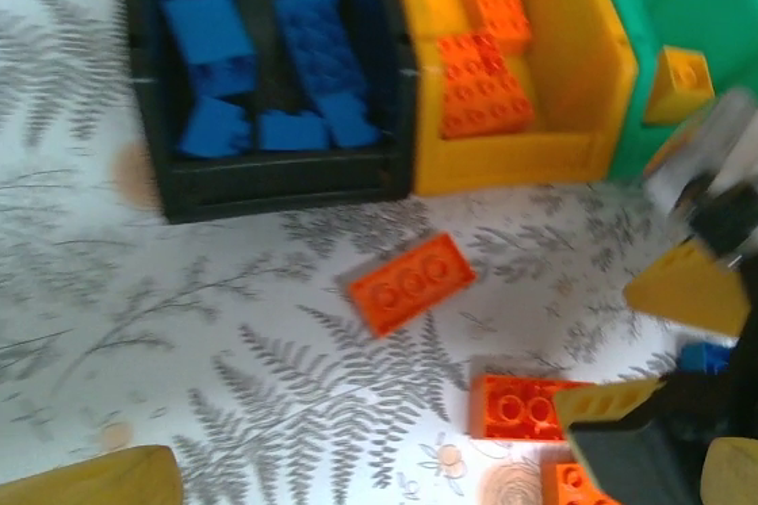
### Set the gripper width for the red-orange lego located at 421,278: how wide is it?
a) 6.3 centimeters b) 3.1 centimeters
b) 3.1 centimeters

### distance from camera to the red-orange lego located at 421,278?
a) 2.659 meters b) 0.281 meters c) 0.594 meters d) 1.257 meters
b) 0.281 meters

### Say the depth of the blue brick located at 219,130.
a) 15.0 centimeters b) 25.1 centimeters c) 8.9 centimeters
b) 25.1 centimeters

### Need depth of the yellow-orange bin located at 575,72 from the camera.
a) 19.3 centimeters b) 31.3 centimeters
b) 31.3 centimeters

